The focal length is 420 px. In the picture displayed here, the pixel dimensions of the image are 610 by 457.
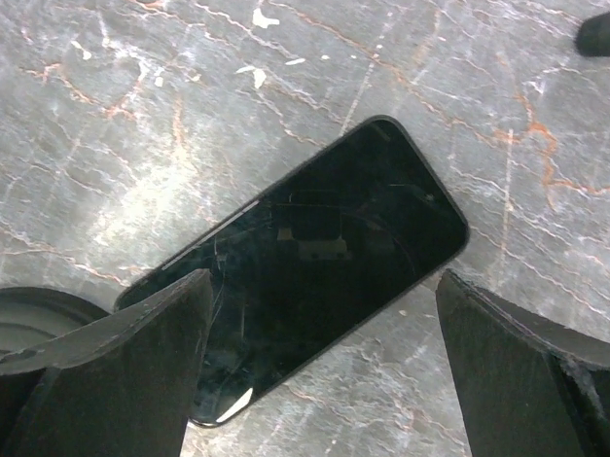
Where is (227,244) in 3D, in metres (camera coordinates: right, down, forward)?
(-0.033, 0.007, 0.182)

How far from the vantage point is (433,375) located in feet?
0.626

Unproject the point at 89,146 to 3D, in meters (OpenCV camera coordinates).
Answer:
(-0.091, -0.035, 0.183)

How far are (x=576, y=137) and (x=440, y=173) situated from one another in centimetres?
6.8

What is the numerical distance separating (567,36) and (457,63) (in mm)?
55

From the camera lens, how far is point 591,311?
192 mm

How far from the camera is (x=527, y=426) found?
3.13 inches

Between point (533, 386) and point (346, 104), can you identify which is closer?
point (533, 386)

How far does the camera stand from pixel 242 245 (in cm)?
18.2

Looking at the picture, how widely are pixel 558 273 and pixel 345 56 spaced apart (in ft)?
0.463

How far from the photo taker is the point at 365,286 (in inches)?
7.17

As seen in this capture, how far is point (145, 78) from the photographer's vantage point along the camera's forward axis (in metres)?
0.183

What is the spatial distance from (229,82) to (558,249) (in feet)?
0.555

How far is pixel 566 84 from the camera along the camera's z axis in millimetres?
188

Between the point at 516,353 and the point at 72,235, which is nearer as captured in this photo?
the point at 516,353

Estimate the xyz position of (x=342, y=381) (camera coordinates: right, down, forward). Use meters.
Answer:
(0.017, 0.070, 0.190)

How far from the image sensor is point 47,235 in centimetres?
18.4

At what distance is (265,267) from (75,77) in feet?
0.372

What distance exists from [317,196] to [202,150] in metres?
0.054

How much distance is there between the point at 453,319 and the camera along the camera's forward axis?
126 millimetres

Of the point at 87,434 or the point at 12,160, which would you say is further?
the point at 12,160
